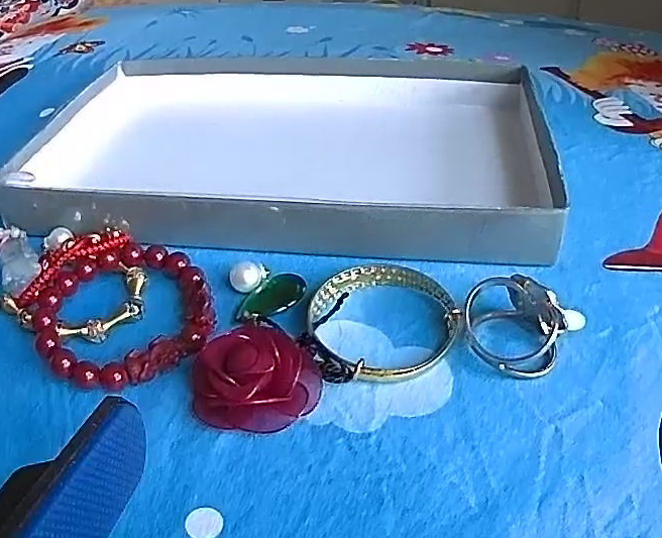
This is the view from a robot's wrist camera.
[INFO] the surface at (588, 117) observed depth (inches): 15.9
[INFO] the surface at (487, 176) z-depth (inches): 13.4
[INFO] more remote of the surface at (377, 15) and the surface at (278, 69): surface at (377, 15)
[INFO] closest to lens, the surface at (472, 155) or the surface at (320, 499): surface at (320, 499)
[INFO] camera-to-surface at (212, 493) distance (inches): 7.9
